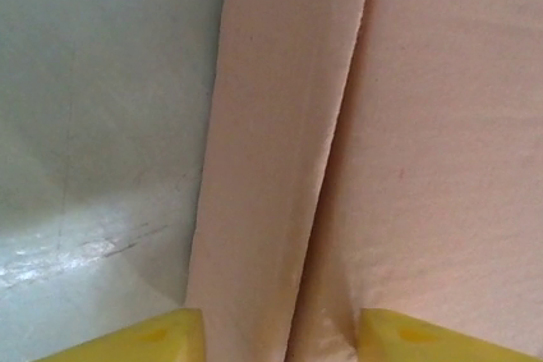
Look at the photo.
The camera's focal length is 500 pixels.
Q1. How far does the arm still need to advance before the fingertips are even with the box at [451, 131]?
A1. 1.2 centimeters.

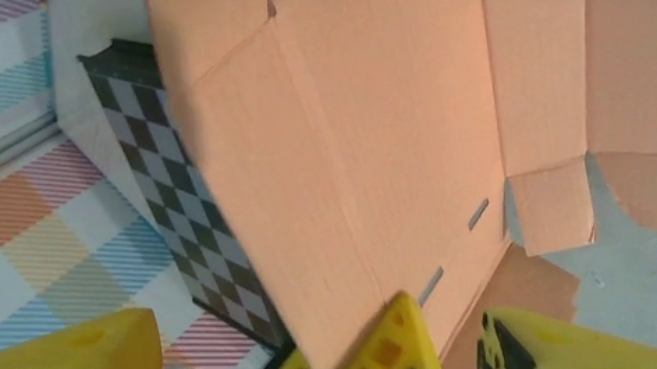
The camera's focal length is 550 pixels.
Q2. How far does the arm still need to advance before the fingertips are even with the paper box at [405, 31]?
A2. 10.9 centimeters.

